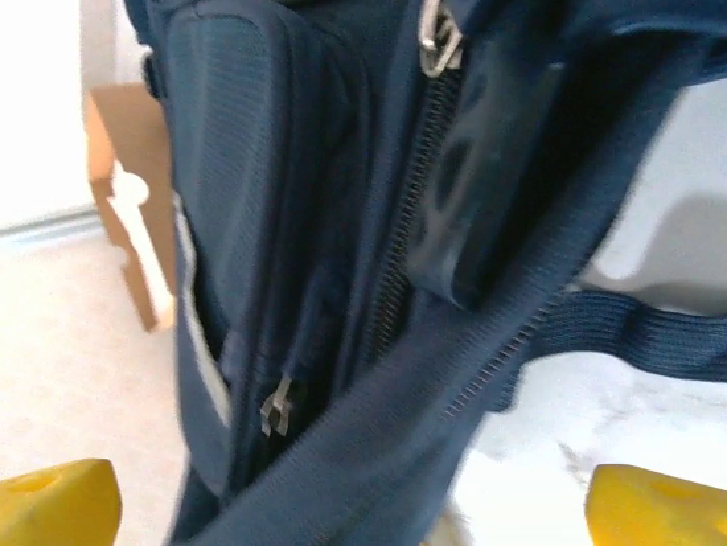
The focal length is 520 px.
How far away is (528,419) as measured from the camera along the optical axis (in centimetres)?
22.6

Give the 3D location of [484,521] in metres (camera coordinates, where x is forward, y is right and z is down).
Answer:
(0.275, 0.065, 0.133)

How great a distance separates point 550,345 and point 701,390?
0.051 metres

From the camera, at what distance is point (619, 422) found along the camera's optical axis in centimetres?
18.9

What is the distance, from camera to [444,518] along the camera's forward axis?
1.004 ft

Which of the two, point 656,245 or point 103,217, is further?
point 103,217

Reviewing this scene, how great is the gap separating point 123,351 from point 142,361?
31 mm

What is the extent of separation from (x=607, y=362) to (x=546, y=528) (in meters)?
0.100

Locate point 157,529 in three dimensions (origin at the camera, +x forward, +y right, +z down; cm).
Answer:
(68.9, -28.1, 35.1)

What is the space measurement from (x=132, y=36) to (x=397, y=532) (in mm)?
540

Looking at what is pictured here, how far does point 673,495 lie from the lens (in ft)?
0.253

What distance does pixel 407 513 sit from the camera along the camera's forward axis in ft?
0.401

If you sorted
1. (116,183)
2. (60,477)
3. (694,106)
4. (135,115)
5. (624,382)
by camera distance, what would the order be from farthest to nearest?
(116,183)
(135,115)
(624,382)
(694,106)
(60,477)

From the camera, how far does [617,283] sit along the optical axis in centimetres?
17.4

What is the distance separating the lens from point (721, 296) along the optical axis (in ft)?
0.491

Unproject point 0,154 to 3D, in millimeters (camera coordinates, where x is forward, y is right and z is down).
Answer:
(631, -449, -147)

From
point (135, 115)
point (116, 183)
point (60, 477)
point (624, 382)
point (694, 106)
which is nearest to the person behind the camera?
point (60, 477)

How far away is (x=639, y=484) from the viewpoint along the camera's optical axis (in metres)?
0.080

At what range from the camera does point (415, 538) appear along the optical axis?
130 mm

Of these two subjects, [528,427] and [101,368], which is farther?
[101,368]

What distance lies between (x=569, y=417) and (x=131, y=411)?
69.1 centimetres
